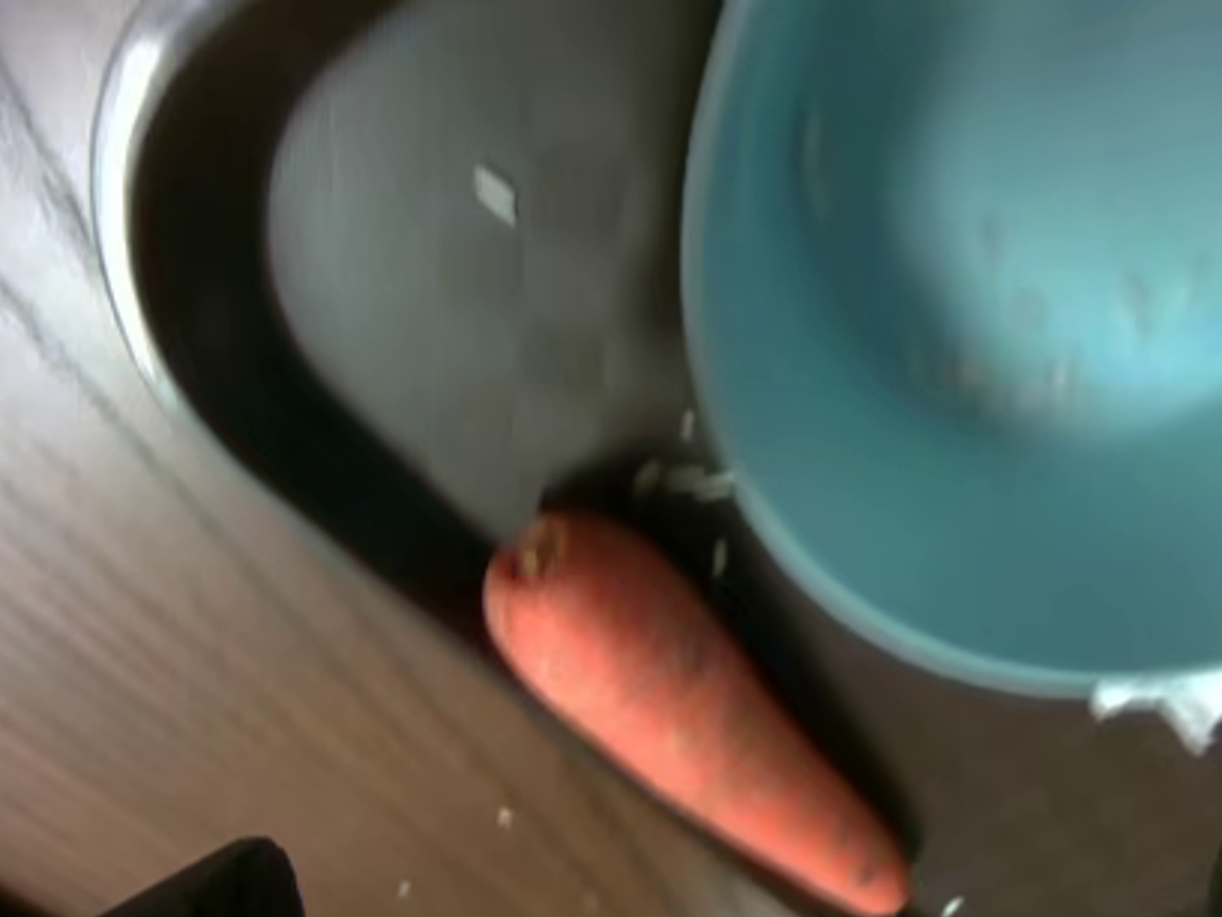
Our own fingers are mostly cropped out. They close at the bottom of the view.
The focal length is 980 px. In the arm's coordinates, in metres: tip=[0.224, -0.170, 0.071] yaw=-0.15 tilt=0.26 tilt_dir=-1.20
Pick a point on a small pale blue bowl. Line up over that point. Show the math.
Small pale blue bowl: pixel (1202, 289)
Going straight down, the gripper lands at: (691, 442)
Offset right in the image ≈ 0.075 m
Offset up in the image ≈ 0.025 m
Image right, in the arm's axes = (cos(yaw), sin(yaw)) = (cos(-0.15), sin(-0.15)) = (0.989, -0.149)
Image up, in the arm's axes = (-sin(yaw), cos(yaw)) = (0.149, 0.989)
Move = offset right * image right + offset up * image up = 0.075 * (0.989, -0.149) + 0.025 * (0.149, 0.989) = (0.078, 0.014) m
New position = tip + move = (0.224, -0.170) + (0.078, 0.014) = (0.302, -0.156) m
Distance to move = sqrt(0.078^2 + 0.014^2) = 0.079 m
Lined up already (within 0.02 m)? 0.079 >= 0.02, so no
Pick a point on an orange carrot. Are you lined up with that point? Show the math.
Orange carrot: pixel (609, 633)
Going straight down, the gripper lands at: (691, 442)
Offset right in the image ≈ -0.015 m
Offset up in the image ≈ -0.016 m
Image right, in the arm's axes = (cos(yaw), sin(yaw)) = (cos(-0.15), sin(-0.15)) = (0.989, -0.149)
Image up, in the arm's axes = (-sin(yaw), cos(yaw)) = (0.149, 0.989)
Move = offset right * image right + offset up * image up = -0.015 * (0.989, -0.149) + (-0.016) * (0.149, 0.989) = (-0.017, -0.014) m
New position = tip + move = (0.224, -0.170) + (-0.017, -0.014) = (0.207, -0.184) m
Distance to move = sqrt((-0.017)^2 + (-0.014)^2) = 0.022 m
Lined up (within 0.02 m)? 0.022 >= 0.02, so no
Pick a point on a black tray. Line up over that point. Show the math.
Black tray: pixel (483, 394)
Going straight down, the gripper lands at: (691, 442)
Offset right in the image ≈ -0.032 m
Offset up in the image ≈ 0.010 m
Image right, in the arm's axes = (cos(yaw), sin(yaw)) = (cos(-0.15), sin(-0.15)) = (0.989, -0.149)
Image up, in the arm's axes = (-sin(yaw), cos(yaw)) = (0.149, 0.989)
Move = offset right * image right + offset up * image up = -0.032 * (0.989, -0.149) + 0.010 * (0.149, 0.989) = (-0.030, 0.015) m
New position = tip + move = (0.224, -0.170) + (-0.030, 0.015) = (0.194, -0.155) m
Distance to move = sqrt((-0.030)^2 + 0.015^2) = 0.034 m
Lined up already (within 0.02 m)? 0.034 >= 0.02, so no
